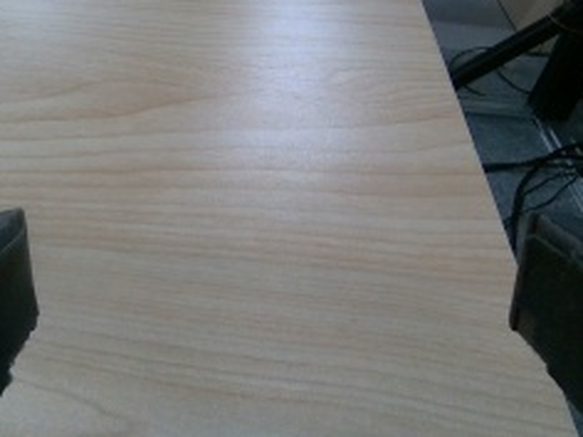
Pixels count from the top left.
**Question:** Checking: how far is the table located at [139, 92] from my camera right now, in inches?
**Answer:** The table located at [139, 92] sits about 8.0 inches away.

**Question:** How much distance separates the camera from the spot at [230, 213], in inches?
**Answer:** 6.5 inches or so.

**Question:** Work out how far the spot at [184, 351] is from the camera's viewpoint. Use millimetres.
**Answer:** It's 130 millimetres away.

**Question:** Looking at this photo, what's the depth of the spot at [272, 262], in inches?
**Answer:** 6.1 inches.

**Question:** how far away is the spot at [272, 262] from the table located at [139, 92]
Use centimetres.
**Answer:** Roughly 9.5 centimetres in a straight line.

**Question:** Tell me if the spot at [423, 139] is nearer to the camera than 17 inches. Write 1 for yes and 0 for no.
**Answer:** 1

